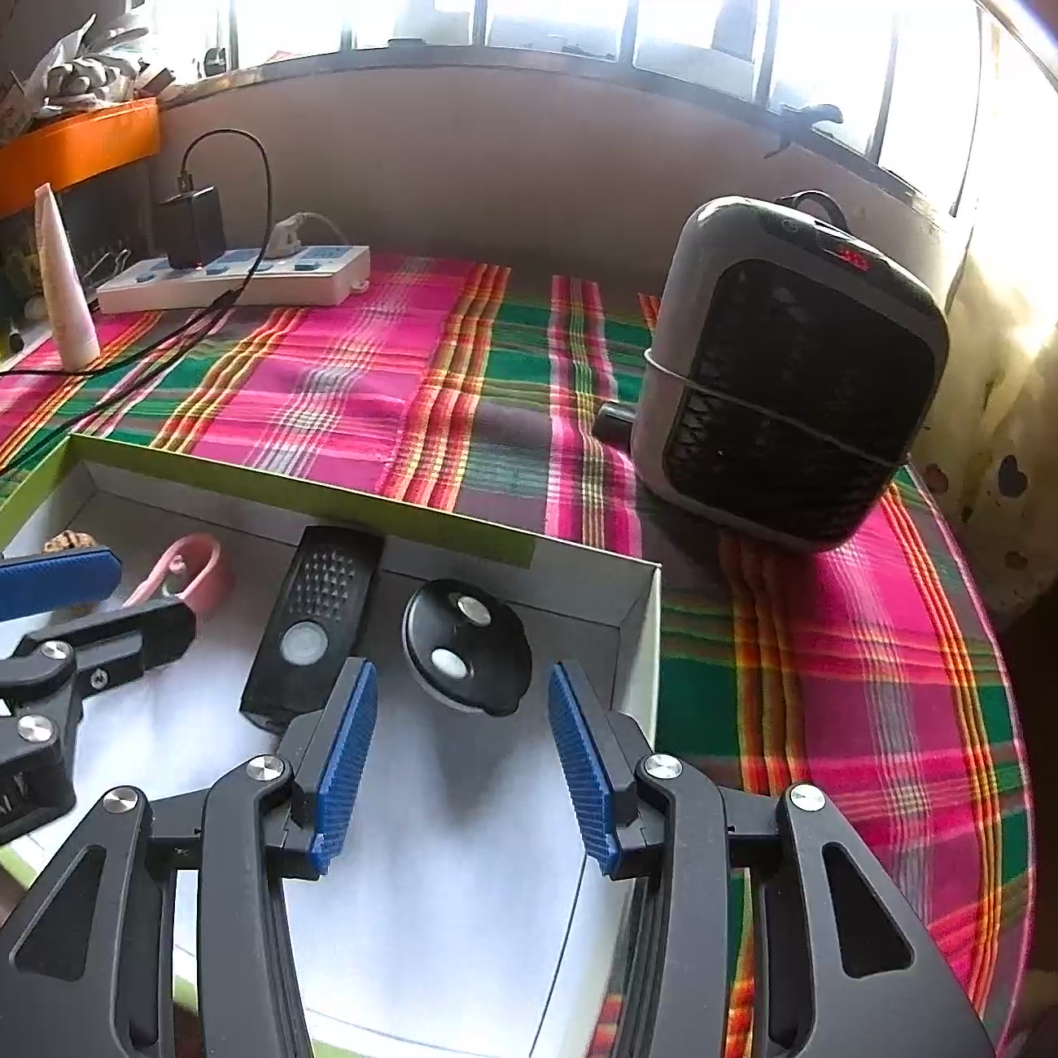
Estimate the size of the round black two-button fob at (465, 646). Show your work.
Physical span ~ 4.1 cm
Endpoints: (403, 617), (531, 678)
Span in the image = sqrt((531 - 403)**2 + (678 - 617)**2) = 142 px
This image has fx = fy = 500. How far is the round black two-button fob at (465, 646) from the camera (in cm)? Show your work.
Depth = focal length * physical span / span in the image = 500 * 4.1 / 142 = 14.4 cm
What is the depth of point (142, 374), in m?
0.266
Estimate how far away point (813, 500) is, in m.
0.161
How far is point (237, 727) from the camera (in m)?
0.135
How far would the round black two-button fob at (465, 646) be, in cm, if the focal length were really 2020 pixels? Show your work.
Depth = focal length * physical span / span in the image = 2020 * 4.1 / 142 = 58.3 cm
